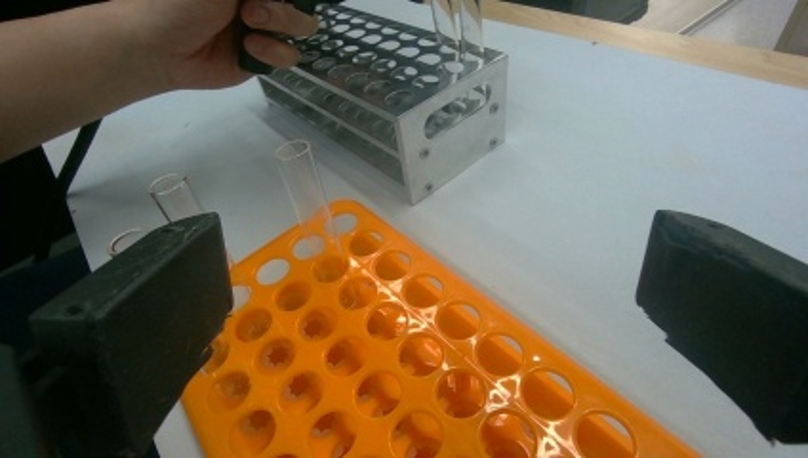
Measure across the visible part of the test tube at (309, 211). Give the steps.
Real span ≈ 1.4 cm
Endpoints: (298, 215), (327, 206)
Apparent span = √((327 - 298)² + (215 - 206)²) = 30 px
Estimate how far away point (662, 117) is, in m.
0.33
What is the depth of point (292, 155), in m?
0.17
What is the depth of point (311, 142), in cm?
38.1
